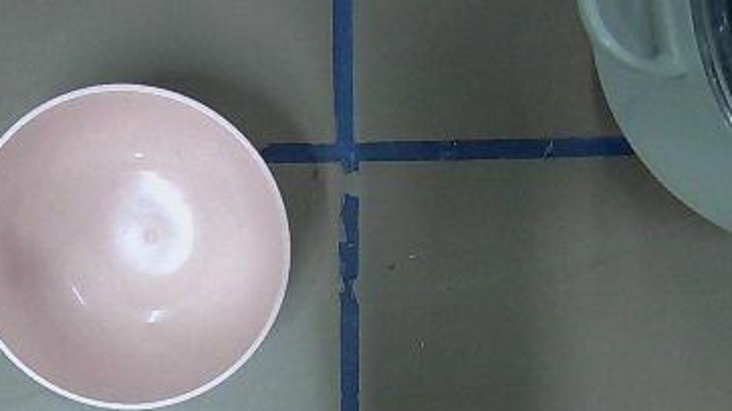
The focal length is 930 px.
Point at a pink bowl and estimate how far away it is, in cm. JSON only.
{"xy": [126, 228], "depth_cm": 48.3}
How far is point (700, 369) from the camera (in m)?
0.502
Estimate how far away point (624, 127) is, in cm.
44.5
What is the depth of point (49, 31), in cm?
47.8
